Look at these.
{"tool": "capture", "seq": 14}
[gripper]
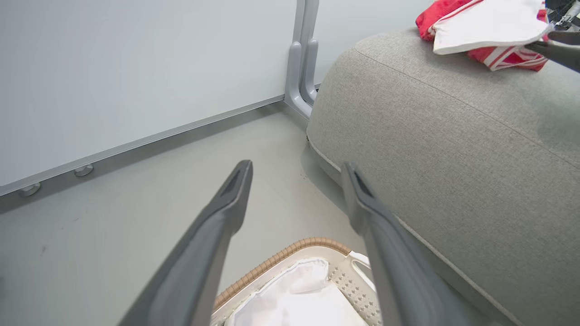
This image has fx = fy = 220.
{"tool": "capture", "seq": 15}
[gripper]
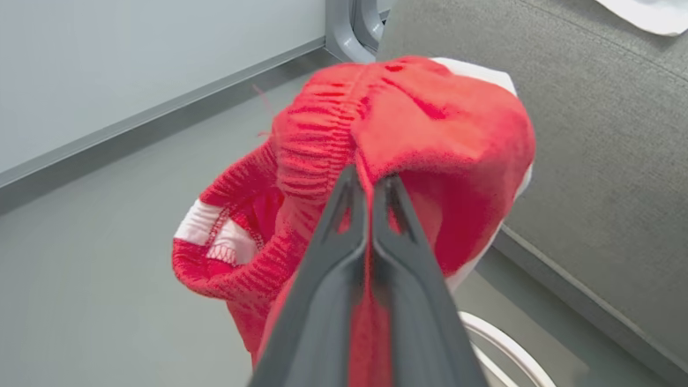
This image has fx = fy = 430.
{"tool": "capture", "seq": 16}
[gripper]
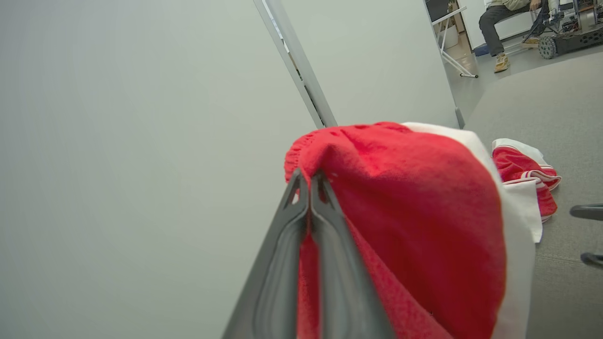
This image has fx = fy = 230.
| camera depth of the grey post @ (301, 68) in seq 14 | 0.691 meters |
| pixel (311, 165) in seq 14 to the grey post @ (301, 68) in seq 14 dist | 0.317 meters |
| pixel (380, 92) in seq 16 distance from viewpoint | 0.904 meters |
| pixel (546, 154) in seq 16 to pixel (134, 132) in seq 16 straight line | 0.881 meters |
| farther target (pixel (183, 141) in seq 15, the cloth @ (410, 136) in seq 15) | pixel (183, 141) in seq 15 |
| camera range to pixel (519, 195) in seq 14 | 0.260 meters |
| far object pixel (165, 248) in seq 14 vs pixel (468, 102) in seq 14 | pixel (165, 248) in seq 14 |
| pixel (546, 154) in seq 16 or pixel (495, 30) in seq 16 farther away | pixel (495, 30) in seq 16 |
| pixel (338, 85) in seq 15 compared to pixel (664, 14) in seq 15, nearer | pixel (338, 85) in seq 15 |
